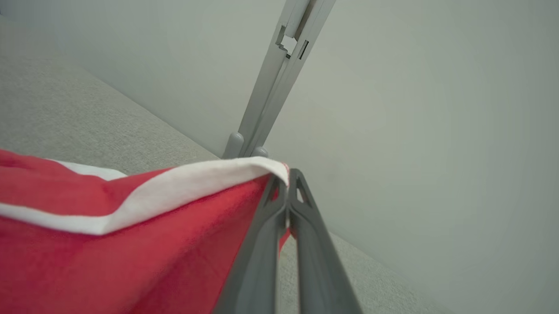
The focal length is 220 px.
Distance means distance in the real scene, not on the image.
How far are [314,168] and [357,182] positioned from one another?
0.338ft

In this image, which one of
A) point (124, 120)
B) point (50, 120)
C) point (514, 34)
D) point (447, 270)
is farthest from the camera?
point (447, 270)

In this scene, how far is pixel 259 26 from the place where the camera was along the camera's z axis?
1.403ft

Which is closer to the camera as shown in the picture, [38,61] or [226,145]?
[38,61]

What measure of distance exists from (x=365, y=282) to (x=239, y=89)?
0.437 m

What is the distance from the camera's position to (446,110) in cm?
39.1

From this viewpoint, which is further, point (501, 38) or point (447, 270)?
point (447, 270)

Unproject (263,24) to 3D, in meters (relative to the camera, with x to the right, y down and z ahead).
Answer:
(-0.030, -0.260, 0.425)

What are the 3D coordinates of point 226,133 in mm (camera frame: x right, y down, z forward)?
(-138, -60, 566)

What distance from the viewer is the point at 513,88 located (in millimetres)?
346

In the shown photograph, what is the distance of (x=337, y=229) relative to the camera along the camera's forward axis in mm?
586

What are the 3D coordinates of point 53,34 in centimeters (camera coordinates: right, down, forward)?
(-64.8, -35.2, 58.6)

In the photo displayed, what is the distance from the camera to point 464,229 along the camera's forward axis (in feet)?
1.553

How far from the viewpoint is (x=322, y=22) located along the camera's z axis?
39.5cm

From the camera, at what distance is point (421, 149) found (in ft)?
1.420

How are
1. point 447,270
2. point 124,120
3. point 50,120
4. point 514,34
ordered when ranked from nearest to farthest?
point 50,120, point 124,120, point 514,34, point 447,270

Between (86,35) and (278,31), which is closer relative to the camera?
(278,31)

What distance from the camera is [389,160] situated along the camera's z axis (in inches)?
18.19

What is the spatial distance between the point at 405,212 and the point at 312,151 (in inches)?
10.08

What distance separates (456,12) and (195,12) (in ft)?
1.578

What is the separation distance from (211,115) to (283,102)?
19.7 centimetres

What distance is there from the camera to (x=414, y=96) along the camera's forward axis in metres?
0.398

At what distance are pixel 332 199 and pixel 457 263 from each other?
33.4 centimetres
